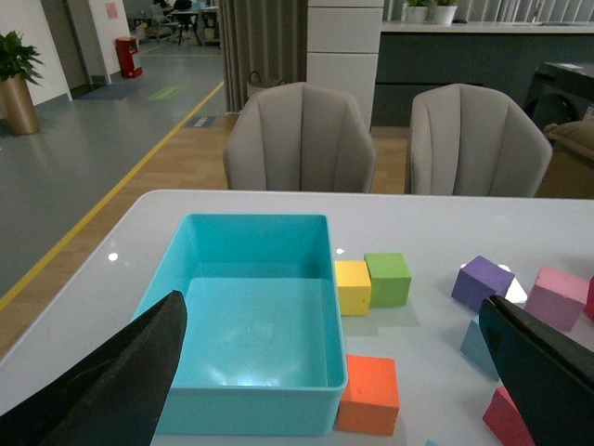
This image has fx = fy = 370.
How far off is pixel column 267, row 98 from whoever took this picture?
That's 97.9 centimetres.
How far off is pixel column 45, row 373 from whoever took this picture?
That's 48.2 centimetres.
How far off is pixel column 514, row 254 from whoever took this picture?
That's 71.4 centimetres.
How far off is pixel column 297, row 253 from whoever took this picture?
That's 64.6 centimetres.
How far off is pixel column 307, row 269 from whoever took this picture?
That's 64.9 centimetres.
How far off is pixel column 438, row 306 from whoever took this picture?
That's 58.6 centimetres.
